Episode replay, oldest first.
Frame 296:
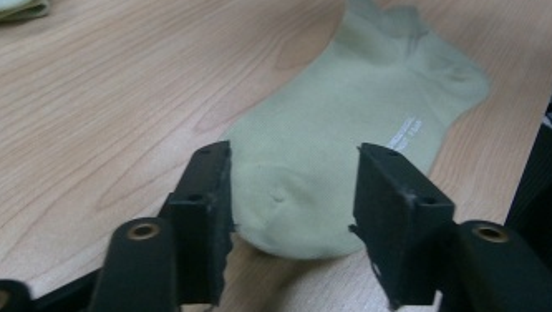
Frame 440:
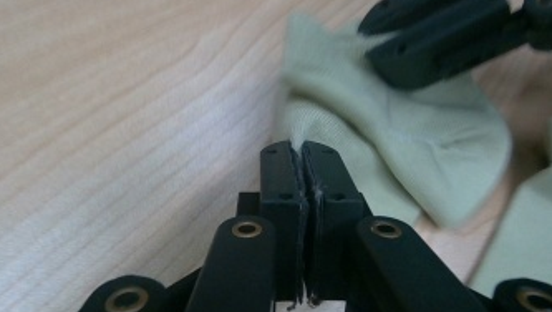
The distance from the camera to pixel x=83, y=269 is 10 cm.
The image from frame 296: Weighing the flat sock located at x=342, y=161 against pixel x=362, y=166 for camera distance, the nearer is pixel x=362, y=166.
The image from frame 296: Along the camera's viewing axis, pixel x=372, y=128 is 17 cm out.
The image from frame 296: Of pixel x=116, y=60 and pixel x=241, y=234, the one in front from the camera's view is pixel x=241, y=234.
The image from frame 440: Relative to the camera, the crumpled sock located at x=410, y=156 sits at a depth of 12 cm.
